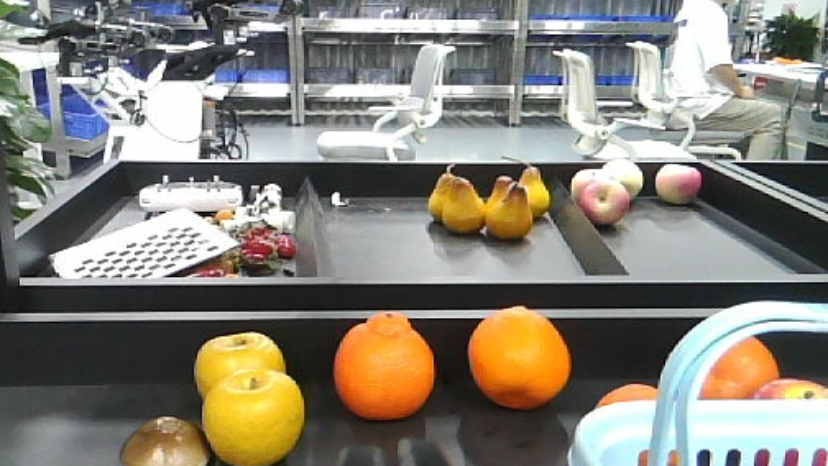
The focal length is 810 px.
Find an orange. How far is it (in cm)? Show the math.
Location: (518, 353)
Edges: (492, 313), (544, 403)
Apparent size = √((544 - 492)² + (403 - 313)²) = 104 px
Real size ≈ 9.4 cm
Depth = focal length × real size / apparent size = 810 × 9.4 / 104 = 73.2 cm
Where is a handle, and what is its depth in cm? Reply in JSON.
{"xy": [730, 325], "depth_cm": 30.8}
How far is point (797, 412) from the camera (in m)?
0.440
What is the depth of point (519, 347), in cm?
72.3
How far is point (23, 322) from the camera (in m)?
0.767
